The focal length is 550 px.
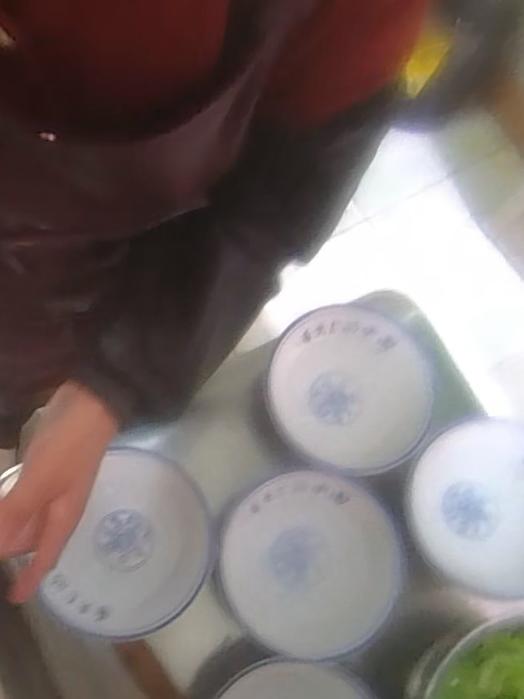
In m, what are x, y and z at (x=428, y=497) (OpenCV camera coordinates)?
(0.212, 0.202, 0.753)

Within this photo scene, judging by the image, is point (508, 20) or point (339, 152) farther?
point (508, 20)

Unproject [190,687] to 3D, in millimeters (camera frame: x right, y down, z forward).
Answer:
(-92, 431, 646)

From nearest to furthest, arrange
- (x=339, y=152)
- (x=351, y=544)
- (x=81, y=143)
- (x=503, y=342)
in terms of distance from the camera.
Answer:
(x=81, y=143), (x=339, y=152), (x=351, y=544), (x=503, y=342)

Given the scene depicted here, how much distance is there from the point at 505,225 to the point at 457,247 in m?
0.112

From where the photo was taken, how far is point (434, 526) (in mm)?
730

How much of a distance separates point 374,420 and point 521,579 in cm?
23.8

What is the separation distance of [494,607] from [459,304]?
2.851 feet

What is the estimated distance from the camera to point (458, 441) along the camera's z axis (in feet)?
2.511

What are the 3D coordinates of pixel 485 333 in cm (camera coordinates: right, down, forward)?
(48.3, -1.9, 134.2)

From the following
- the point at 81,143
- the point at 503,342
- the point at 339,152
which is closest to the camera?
the point at 81,143

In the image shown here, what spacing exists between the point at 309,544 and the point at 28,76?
0.599 meters

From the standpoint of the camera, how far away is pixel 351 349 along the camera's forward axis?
73.3 centimetres

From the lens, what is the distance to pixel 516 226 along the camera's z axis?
1268mm

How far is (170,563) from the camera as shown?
0.627 m

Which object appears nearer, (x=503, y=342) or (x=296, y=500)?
(x=296, y=500)

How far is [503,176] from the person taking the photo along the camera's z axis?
130.3cm

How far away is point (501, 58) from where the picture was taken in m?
1.348

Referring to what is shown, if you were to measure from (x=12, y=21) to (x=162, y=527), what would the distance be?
1.857 ft

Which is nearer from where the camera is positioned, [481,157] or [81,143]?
[81,143]

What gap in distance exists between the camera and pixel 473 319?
1.371 m

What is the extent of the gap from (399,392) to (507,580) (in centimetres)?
24.6

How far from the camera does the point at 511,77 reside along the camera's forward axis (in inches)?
52.01
